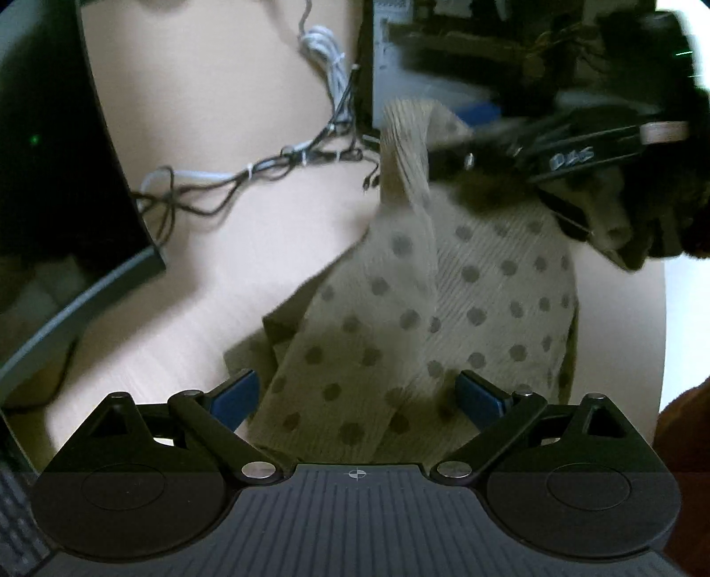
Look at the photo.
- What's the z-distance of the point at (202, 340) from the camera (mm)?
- 221 mm
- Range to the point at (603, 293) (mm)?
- 247 mm
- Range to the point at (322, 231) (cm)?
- 31.7 cm
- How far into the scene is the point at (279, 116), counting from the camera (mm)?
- 400 mm
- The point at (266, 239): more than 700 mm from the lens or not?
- no
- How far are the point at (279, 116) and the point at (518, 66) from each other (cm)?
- 32.1 cm
